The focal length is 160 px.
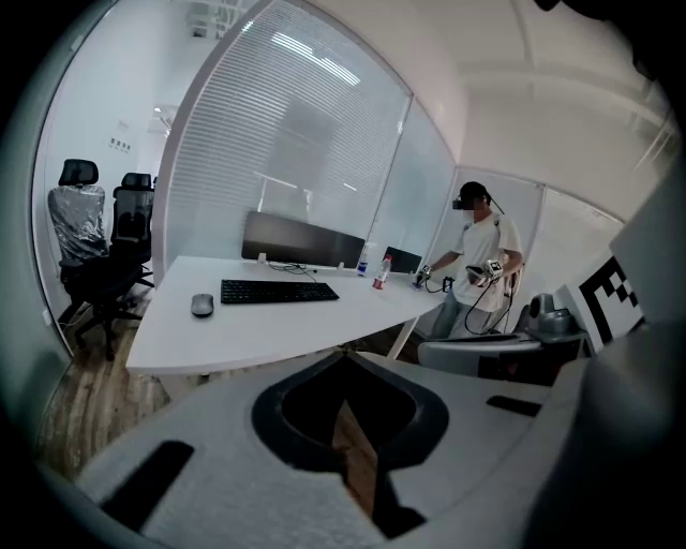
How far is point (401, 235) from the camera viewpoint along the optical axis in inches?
58.50

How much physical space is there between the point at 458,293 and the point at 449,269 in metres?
1.003

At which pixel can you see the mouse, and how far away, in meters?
(202, 307), 0.345 meters

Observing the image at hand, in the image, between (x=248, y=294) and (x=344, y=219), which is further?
(x=344, y=219)

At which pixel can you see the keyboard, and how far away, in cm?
(279, 292), 55.5 cm

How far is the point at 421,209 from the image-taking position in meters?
1.550

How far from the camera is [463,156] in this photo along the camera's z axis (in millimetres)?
1644

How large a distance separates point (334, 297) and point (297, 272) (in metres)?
0.281

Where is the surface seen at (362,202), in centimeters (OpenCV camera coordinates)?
(14.2, -50.4, 108.0)

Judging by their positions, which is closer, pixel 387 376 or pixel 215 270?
pixel 387 376

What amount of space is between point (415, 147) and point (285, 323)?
1.670m

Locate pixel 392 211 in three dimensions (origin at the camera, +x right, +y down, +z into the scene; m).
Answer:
(0.425, -0.525, 1.290)

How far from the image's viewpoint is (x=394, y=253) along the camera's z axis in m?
1.500

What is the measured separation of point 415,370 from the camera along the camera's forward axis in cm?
7.3

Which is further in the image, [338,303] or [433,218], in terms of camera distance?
[433,218]

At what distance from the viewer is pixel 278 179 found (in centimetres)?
71.7

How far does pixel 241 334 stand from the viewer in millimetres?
341

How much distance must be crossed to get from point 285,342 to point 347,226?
0.886 metres

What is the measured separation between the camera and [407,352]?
1847mm
